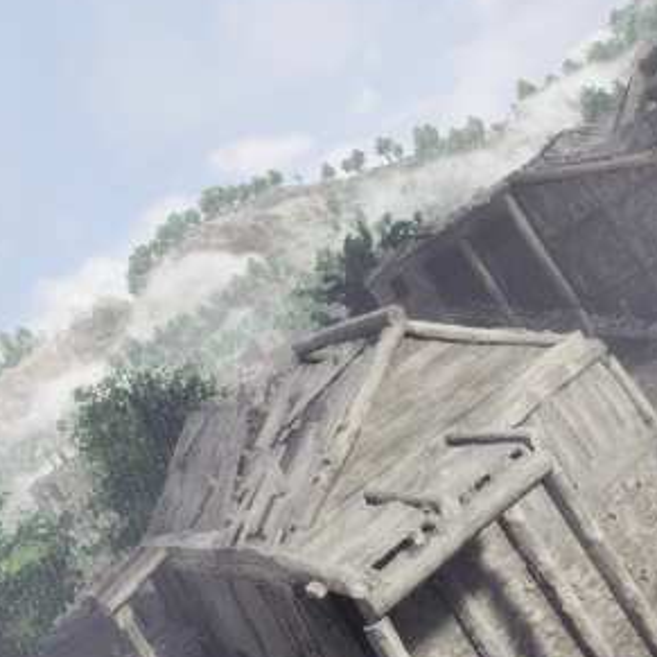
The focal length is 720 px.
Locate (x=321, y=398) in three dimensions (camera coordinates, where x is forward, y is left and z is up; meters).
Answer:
(15.67, 0.19, -1.62)

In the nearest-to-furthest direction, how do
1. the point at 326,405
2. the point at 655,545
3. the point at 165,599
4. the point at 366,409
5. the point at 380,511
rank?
the point at 380,511 → the point at 366,409 → the point at 326,405 → the point at 655,545 → the point at 165,599

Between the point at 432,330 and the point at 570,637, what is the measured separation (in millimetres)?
7097

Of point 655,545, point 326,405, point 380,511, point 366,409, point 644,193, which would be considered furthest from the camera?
point 644,193

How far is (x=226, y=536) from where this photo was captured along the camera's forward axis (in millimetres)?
15602

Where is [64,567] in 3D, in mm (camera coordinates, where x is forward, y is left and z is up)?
(30738, 12121, -10964)

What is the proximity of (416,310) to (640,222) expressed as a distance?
9259mm

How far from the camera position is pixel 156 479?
3241cm

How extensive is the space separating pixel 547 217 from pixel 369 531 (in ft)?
75.8

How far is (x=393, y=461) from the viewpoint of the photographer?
14532mm

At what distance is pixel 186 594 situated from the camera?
2080 cm

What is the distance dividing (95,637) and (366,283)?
24816 mm

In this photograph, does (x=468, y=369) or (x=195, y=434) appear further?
(x=195, y=434)

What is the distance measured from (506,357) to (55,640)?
103 feet

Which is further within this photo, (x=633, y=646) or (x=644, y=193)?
(x=644, y=193)

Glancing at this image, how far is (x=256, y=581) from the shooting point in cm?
1459

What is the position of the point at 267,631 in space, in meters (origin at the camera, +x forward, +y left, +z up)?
(15.78, 1.43, -7.10)

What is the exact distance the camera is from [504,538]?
1487 cm

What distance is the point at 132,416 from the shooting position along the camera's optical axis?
33.3 meters

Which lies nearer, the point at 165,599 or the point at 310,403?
the point at 310,403

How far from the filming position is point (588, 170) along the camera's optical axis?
103 feet

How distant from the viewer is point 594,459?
16.5 meters

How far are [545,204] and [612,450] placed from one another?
694 inches
